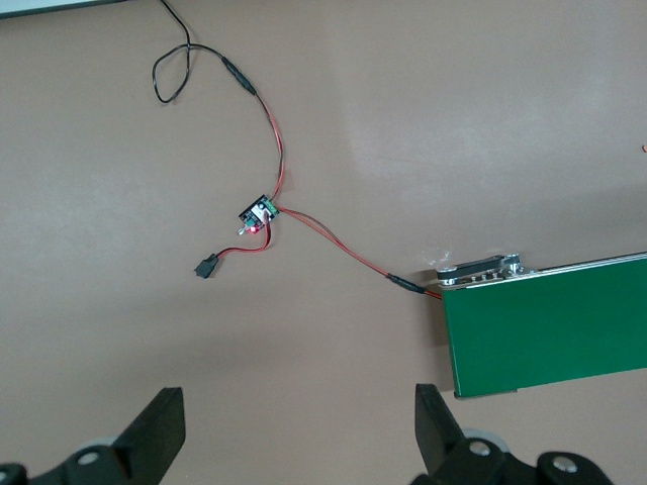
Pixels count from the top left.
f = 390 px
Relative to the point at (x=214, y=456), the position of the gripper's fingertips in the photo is higher.
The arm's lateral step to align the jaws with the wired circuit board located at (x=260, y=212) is 8.6 cm to the left.
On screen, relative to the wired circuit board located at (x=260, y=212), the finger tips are lower.
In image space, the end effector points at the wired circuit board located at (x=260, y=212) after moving up.
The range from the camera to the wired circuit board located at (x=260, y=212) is 56.3 cm.
